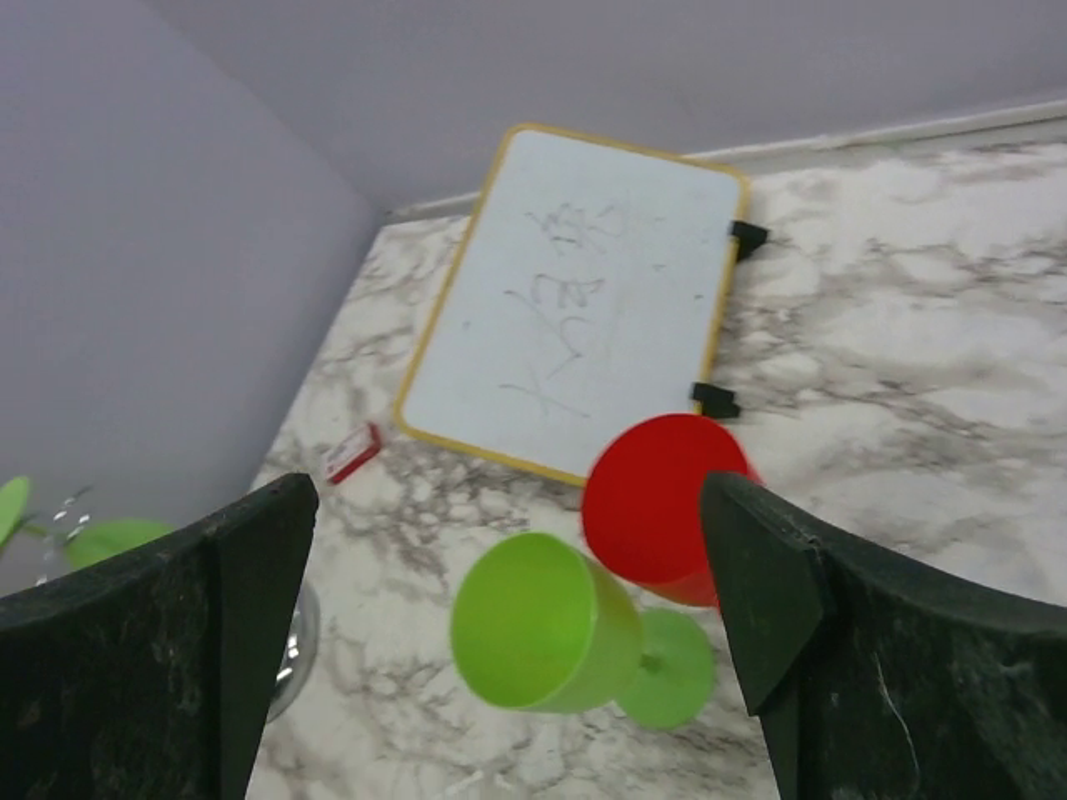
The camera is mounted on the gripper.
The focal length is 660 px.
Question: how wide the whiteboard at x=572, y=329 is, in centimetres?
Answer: 21.1 centimetres

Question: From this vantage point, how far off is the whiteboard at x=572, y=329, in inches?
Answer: 19.5 inches

